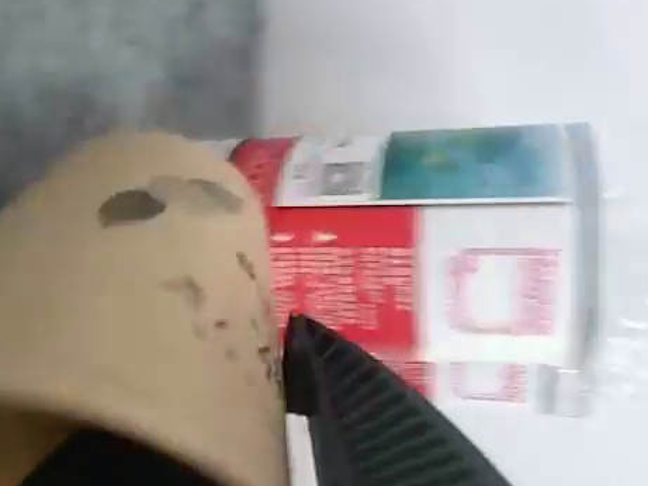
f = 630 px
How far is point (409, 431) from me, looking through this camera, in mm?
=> Its depth is about 96 millimeters.
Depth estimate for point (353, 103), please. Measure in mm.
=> Close to 286 millimeters.
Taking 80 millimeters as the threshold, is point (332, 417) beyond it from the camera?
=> yep
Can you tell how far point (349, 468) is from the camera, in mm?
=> Close to 89 millimeters.
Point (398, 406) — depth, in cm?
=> Estimated at 10.1 centimeters.
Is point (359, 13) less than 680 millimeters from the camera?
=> yep
